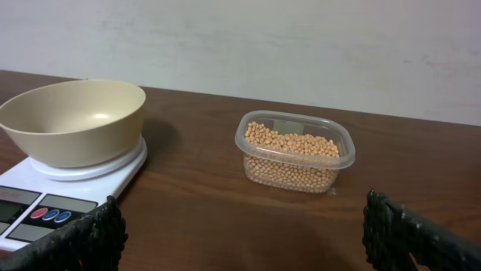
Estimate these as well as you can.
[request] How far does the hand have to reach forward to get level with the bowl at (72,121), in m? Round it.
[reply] 0.28
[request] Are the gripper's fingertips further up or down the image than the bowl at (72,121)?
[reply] Down.
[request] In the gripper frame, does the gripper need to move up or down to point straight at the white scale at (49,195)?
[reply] down
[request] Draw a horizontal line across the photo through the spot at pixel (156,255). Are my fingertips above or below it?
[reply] Above.
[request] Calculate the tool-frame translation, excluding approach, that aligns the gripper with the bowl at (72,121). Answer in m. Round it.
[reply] left by 0.26 / down by 0.07
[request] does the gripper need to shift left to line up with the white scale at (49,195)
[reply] Yes.
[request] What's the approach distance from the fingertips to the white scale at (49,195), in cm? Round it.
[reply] 16
